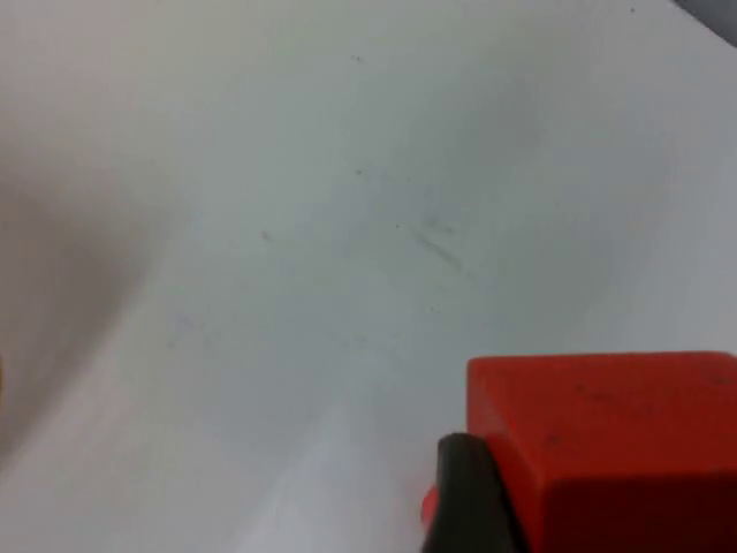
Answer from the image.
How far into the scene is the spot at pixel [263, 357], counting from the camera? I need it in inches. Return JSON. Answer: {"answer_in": 14.7}
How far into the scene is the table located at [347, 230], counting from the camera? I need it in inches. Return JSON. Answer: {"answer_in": 15.2}
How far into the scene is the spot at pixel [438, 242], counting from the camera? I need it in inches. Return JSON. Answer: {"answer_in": 15.3}
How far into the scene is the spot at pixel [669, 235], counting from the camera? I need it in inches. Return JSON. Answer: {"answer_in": 15.9}
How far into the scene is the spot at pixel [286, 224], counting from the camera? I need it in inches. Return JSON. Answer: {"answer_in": 15.1}
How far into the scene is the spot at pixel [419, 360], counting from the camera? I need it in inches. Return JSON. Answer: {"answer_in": 15.1}
